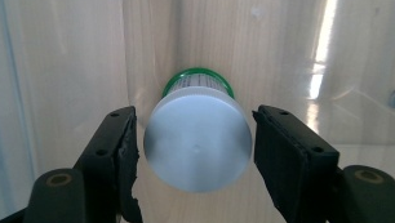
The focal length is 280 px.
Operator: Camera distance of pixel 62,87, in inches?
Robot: 6.1in
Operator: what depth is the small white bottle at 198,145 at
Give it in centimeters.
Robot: 10.4cm
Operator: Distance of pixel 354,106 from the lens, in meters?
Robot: 0.160m
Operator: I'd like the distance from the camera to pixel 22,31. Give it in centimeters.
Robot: 14.5cm
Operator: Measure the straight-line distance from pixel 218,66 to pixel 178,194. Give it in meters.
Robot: 0.085m
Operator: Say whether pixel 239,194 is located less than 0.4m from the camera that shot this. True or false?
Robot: true
